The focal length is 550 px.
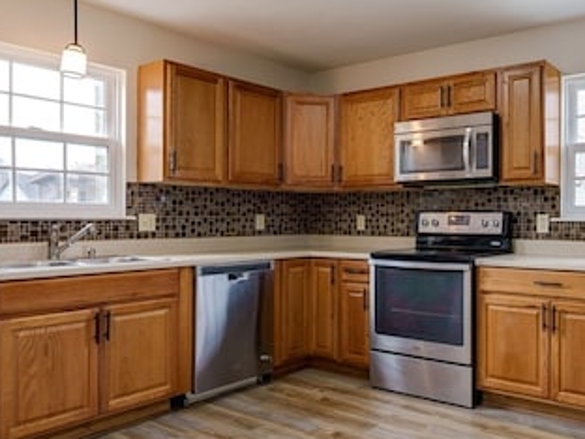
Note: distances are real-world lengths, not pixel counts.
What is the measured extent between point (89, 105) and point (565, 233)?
10.4 feet

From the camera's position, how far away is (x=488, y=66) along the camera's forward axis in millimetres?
3770

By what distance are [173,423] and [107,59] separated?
2245mm

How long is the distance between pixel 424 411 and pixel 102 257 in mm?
2158

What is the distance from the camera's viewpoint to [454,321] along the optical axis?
10.7 ft

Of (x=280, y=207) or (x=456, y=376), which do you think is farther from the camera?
(x=280, y=207)

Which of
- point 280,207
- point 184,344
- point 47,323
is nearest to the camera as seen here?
point 47,323

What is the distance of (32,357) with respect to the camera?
9.51ft

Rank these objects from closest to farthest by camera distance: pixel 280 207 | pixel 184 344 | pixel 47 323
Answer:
pixel 47 323, pixel 184 344, pixel 280 207

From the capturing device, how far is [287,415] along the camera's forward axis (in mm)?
3257

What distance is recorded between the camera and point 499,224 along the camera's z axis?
3.59 metres

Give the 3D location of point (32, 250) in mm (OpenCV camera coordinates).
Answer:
(-1410, 175, 3484)

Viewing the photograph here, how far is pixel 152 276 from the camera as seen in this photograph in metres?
3.34

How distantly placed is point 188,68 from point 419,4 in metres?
1.54

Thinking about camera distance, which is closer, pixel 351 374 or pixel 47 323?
pixel 47 323

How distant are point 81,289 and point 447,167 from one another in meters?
2.25

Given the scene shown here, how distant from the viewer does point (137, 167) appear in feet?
12.7

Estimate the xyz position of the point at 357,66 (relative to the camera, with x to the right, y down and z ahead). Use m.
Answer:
(0.57, -1.30, 4.66)

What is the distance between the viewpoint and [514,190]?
3605 millimetres

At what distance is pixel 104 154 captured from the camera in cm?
383

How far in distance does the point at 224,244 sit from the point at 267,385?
3.65ft

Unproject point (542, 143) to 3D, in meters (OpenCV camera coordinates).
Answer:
(1.55, -0.47, 3.16)
